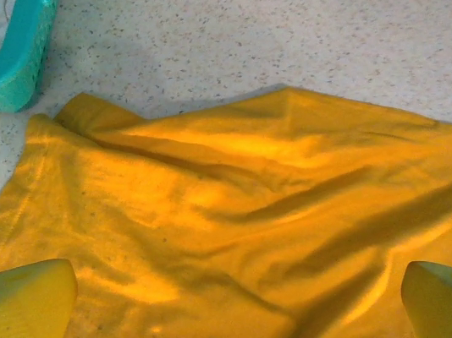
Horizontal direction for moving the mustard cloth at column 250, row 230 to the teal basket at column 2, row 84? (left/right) left
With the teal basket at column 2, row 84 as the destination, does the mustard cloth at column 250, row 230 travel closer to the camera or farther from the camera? closer
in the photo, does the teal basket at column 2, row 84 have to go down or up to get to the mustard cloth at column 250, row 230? down
